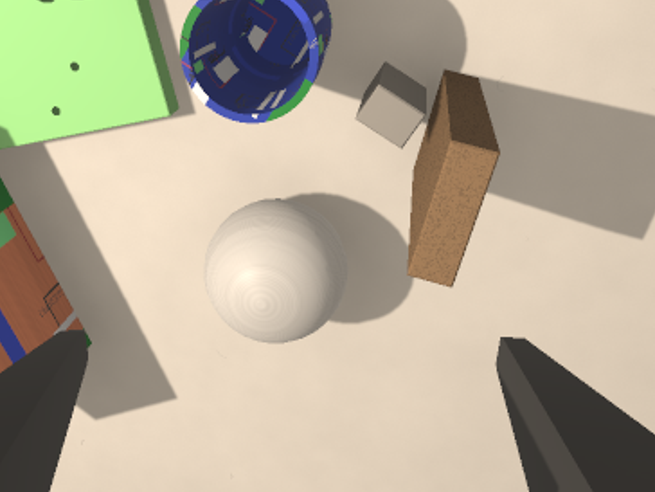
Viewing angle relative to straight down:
25 degrees
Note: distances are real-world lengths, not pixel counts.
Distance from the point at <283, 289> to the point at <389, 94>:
9.6 cm
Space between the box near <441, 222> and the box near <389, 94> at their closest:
0.5 cm
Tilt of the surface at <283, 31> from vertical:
90 degrees
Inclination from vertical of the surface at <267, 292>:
80 degrees
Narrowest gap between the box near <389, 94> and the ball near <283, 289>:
5.4 cm
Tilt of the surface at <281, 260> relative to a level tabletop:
37 degrees
